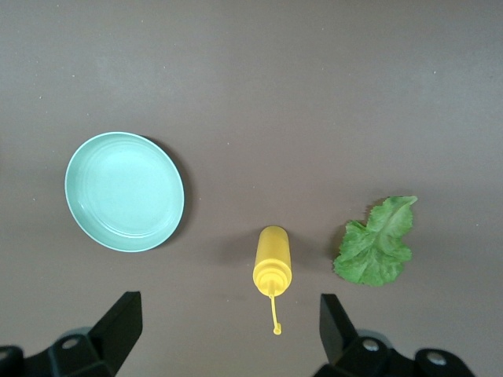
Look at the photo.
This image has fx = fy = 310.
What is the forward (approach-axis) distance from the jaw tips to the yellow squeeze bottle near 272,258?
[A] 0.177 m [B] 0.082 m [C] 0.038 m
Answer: [A]
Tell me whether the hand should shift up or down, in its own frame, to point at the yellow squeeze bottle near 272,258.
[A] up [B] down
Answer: [B]
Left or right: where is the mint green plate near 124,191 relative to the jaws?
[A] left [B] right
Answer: [A]
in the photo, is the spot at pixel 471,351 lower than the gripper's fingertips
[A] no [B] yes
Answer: [B]
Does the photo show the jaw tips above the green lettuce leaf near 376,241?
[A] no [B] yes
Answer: [A]
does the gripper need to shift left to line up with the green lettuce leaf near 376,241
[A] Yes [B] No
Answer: [B]
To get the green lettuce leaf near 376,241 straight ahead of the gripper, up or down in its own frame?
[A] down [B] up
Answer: [A]
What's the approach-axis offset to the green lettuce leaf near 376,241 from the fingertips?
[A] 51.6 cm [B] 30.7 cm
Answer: [B]
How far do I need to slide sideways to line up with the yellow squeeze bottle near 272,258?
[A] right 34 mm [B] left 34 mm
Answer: [A]
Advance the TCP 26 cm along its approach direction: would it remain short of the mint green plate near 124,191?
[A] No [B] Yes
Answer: [B]
